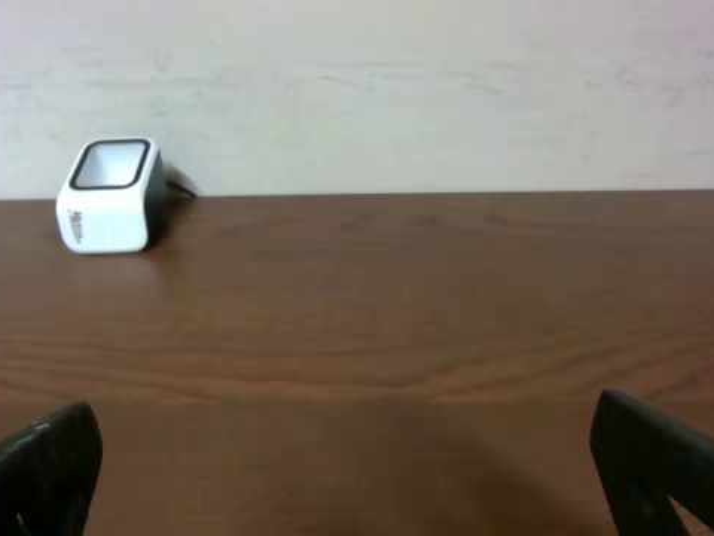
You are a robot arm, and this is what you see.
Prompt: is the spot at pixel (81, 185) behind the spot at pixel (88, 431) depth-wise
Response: Yes.

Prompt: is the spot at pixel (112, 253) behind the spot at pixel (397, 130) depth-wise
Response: No.

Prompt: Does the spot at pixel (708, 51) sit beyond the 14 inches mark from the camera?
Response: Yes.

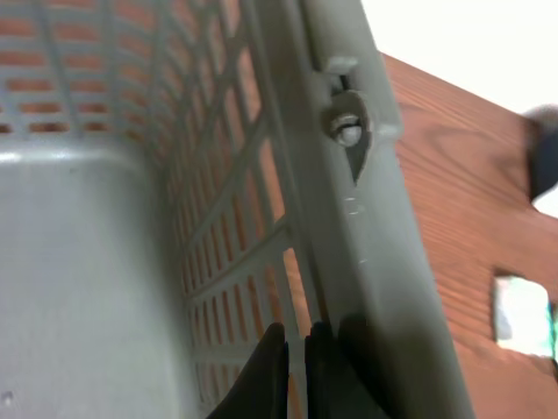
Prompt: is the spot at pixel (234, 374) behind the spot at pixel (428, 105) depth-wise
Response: No.

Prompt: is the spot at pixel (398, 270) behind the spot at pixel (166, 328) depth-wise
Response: No.

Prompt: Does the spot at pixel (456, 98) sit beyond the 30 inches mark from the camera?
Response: No.

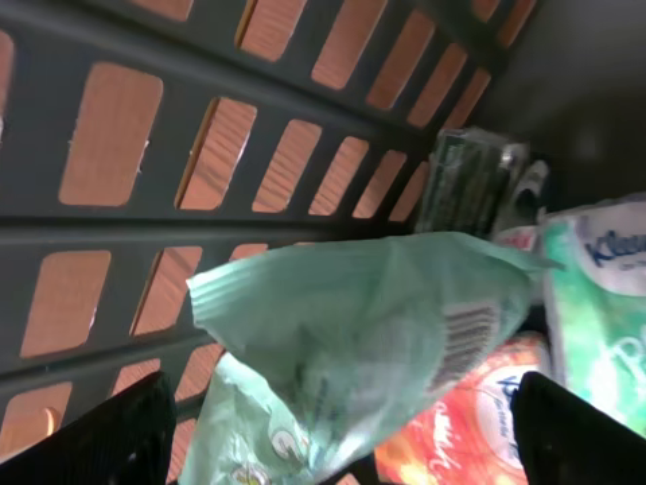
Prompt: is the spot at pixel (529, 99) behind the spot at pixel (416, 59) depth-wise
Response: Yes.

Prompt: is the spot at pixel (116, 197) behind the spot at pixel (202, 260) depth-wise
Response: No.

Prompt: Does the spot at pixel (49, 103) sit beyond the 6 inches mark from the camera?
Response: No.

